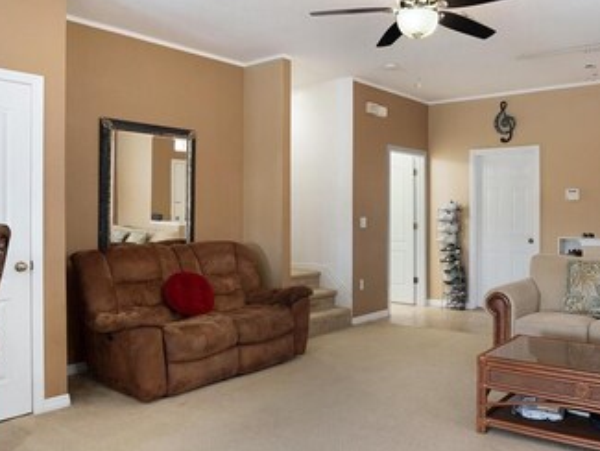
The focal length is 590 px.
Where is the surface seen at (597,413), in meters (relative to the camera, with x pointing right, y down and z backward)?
(1.53, 0.97, -2.85)

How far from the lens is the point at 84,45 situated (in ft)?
15.7

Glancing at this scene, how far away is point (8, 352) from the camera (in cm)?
379

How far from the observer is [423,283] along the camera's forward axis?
24.8ft

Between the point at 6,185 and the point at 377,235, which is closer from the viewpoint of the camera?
the point at 6,185

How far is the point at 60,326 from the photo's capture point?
156 inches

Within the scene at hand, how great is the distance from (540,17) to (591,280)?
6.59 ft

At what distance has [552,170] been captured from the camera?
6467 millimetres

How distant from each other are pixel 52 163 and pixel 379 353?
115 inches

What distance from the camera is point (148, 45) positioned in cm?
517

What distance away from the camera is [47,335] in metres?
3.92

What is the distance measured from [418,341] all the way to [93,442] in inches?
122

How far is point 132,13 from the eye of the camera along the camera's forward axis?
4.54 m

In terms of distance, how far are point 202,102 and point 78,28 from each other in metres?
1.20

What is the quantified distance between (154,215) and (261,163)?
1126 mm

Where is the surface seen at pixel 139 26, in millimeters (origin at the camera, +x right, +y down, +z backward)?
(-1231, -1569, -4863)

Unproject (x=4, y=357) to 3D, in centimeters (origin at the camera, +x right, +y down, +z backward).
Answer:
(-170, 77, -379)

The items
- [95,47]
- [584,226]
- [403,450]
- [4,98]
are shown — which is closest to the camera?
[403,450]

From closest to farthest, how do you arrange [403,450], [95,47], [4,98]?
[403,450]
[4,98]
[95,47]

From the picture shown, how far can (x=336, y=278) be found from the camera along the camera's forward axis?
6441mm

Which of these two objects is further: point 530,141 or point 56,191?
point 530,141

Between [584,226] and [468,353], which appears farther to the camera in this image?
[584,226]

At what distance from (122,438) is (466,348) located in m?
3.03
